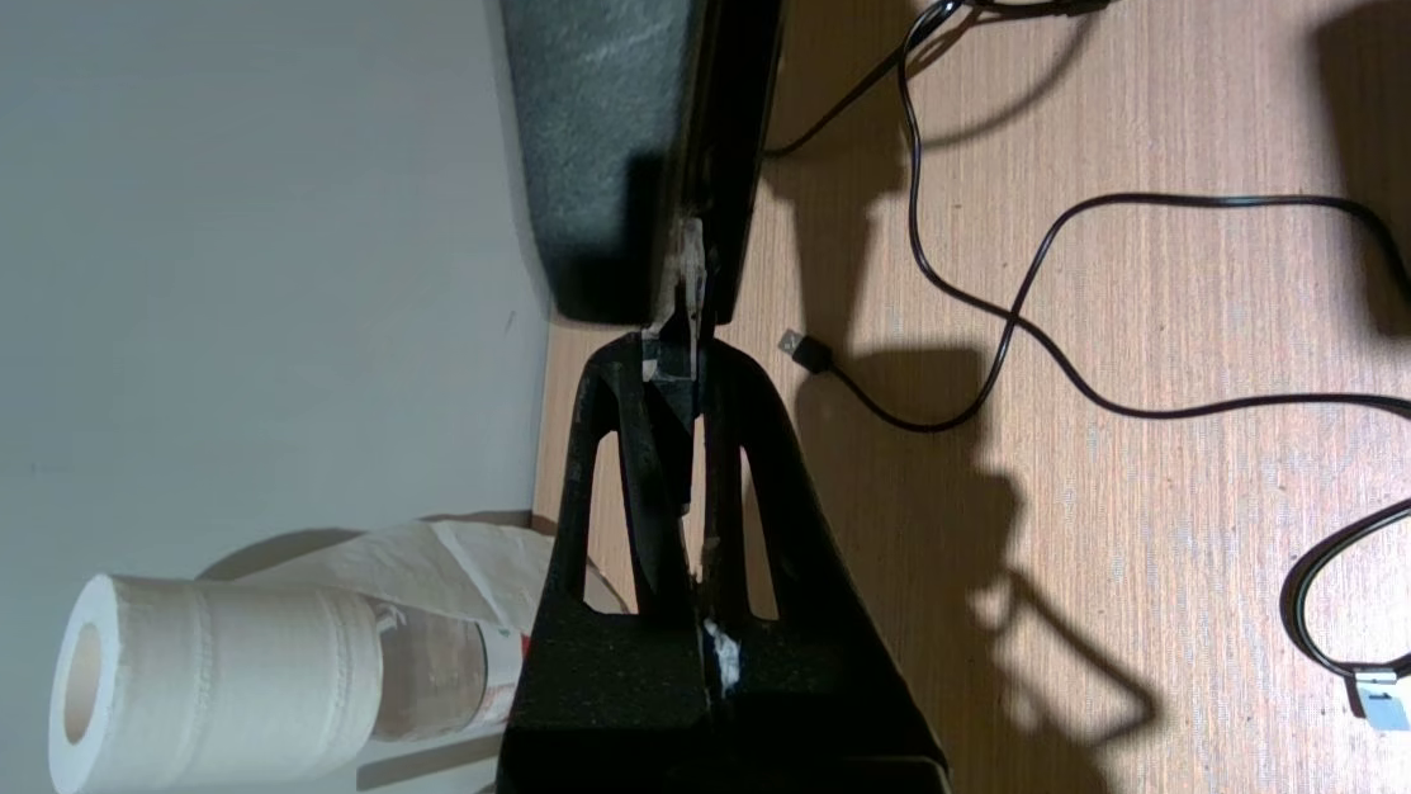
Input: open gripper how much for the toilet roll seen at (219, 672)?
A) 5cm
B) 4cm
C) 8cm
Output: C
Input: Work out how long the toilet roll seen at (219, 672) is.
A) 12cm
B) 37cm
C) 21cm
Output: A
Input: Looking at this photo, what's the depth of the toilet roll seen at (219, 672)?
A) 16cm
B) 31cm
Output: B
